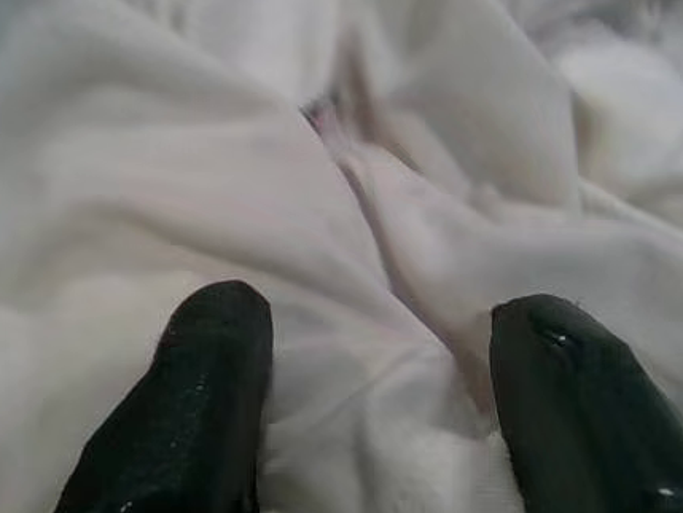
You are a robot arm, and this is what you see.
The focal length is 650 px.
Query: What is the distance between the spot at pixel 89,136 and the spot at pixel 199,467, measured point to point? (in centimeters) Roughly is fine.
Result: Just about 9 centimeters.
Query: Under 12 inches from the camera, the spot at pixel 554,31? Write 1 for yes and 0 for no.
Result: 1
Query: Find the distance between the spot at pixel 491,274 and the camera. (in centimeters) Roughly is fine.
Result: Roughly 11 centimeters.
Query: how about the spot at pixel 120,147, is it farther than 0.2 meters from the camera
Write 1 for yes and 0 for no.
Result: 0
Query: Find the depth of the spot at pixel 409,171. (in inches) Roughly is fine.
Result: Roughly 5 inches from the viewpoint.
